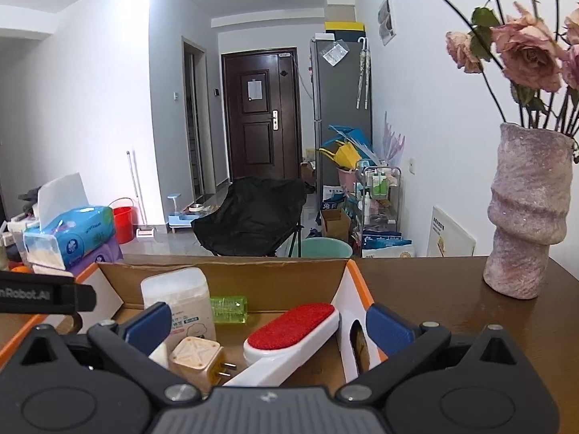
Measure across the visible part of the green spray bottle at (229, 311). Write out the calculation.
Physical span: about 3.2 cm
Edge pixels: (229, 296), (229, 323)
Span in pixels = 323 - 296 = 27 px
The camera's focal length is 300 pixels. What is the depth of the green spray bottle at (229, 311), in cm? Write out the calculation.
Depth = focal length * physical span / span in pixels = 300 * 3.2 / 27 = 35.6 cm
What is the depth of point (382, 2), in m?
1.558
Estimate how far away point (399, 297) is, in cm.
37.1
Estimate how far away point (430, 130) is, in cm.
126.4
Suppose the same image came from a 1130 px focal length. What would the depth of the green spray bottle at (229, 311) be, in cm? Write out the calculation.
Depth = focal length * physical span / span in pixels = 1130 * 3.2 / 27 = 133.9 cm
